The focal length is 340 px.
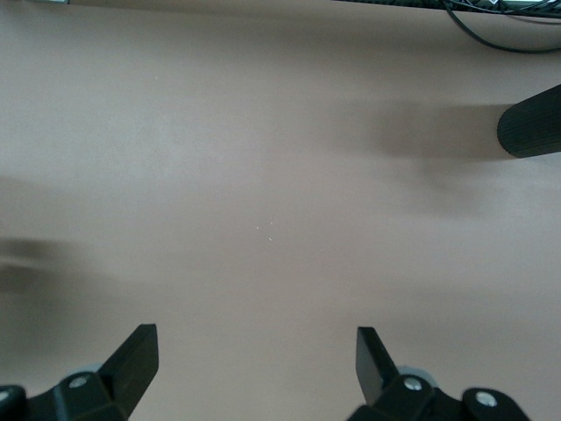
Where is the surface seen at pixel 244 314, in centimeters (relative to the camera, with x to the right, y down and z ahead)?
(-7.2, 19.0, 62.9)

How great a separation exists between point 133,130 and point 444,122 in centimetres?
56.5

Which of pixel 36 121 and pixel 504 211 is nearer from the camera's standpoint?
pixel 504 211

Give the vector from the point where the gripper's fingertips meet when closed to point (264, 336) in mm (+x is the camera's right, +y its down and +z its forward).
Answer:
(-23, 171, 465)

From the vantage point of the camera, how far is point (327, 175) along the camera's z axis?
24.09 inches

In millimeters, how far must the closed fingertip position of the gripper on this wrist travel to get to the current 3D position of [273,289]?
468

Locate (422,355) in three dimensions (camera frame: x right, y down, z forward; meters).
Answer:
(0.254, 0.262, 0.614)

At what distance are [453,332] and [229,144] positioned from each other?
532 mm

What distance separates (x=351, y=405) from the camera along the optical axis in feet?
2.050

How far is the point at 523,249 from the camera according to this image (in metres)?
0.598

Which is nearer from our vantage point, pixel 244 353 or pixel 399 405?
pixel 399 405

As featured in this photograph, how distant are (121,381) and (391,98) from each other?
604 mm

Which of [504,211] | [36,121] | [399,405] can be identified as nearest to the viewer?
[399,405]

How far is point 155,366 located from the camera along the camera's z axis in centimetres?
15.1

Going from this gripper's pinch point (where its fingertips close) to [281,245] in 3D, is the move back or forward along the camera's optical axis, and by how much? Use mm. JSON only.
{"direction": "forward", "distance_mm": 457}

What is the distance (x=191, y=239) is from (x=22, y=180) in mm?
348

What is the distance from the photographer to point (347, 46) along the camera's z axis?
1.974 feet

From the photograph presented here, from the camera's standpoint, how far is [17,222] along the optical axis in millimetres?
646

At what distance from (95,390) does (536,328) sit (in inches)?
28.76

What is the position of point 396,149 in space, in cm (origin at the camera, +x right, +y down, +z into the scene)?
(20.3, -11.1, 60.4)

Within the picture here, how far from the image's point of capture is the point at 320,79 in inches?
23.87

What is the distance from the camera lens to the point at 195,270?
63.1 cm

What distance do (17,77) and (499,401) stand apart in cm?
83.7

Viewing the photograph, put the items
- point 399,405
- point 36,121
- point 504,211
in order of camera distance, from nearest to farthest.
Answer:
point 399,405
point 504,211
point 36,121

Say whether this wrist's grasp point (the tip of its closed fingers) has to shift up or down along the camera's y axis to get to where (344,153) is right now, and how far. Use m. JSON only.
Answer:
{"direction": "up", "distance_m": 0.165}

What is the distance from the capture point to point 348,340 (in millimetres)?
621
